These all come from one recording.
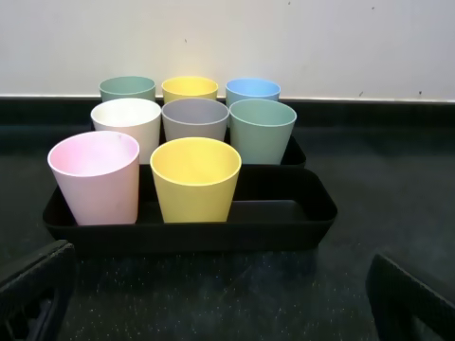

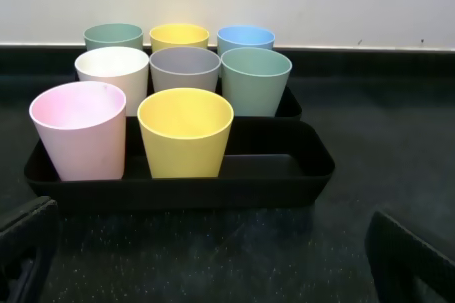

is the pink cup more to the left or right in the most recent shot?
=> left
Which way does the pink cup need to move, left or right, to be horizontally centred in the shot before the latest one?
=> right
